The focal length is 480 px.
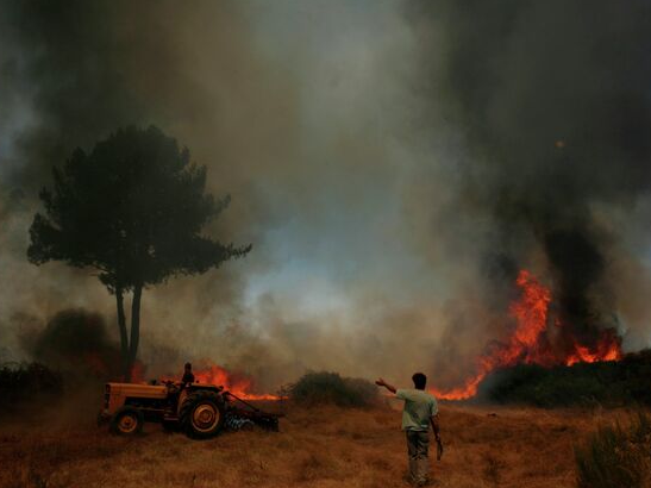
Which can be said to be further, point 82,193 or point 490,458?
point 82,193

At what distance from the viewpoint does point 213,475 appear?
10102 mm

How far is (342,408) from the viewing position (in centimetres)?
2385

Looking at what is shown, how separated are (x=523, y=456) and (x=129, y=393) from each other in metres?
11.7

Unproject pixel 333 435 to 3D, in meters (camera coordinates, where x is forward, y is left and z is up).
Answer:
(17.80, -0.30, -7.14)

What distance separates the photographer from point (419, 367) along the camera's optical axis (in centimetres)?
4253

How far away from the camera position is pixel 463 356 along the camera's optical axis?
39.8 meters

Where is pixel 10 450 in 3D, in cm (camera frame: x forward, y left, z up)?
(1167, 787, -515)

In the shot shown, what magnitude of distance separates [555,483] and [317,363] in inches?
1289

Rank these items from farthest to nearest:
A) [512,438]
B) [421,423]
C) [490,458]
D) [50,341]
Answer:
[50,341], [512,438], [490,458], [421,423]

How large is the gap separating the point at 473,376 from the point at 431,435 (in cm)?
2129

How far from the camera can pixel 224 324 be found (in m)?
39.5

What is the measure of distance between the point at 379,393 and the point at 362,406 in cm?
442

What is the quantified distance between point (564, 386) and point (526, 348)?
441 inches

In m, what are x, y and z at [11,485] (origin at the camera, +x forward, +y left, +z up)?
(8.49, 5.71, -4.38)

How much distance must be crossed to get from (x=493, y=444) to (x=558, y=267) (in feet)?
101

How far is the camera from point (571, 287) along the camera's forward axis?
40.2 m

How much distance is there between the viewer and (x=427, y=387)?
37.6m

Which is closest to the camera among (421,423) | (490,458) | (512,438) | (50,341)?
(421,423)

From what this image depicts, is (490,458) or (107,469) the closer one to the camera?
(107,469)

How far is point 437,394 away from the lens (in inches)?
1405

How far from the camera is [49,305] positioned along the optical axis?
3260cm

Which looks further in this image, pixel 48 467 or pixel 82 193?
pixel 82 193
